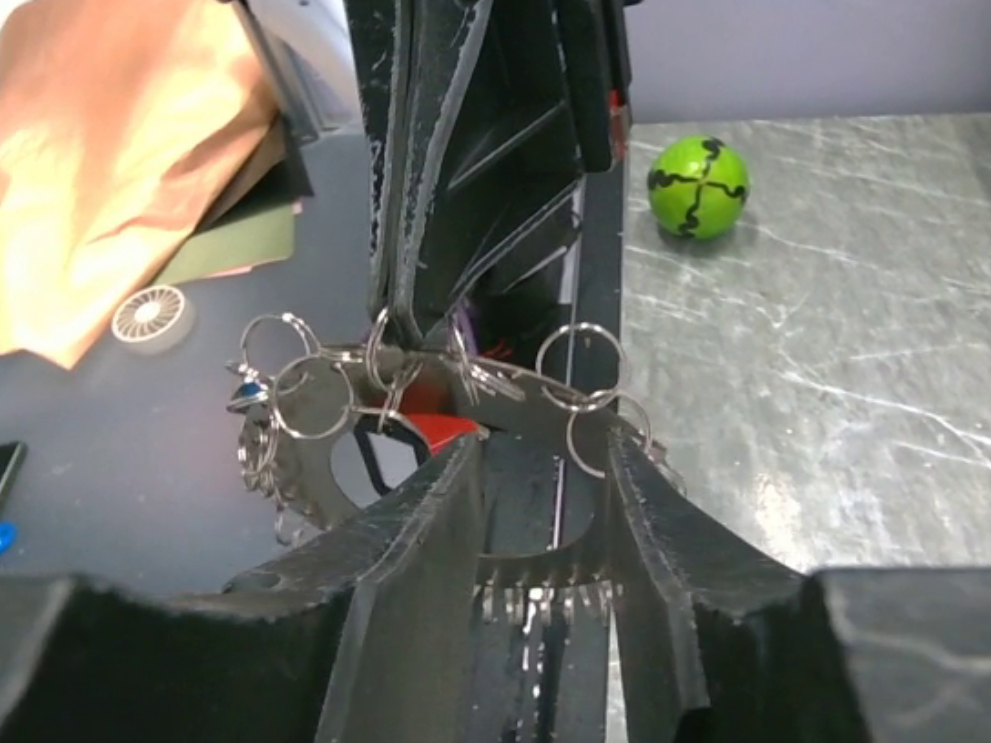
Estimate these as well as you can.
the green ball near column 700, row 181 aperture needed: 7.9 centimetres
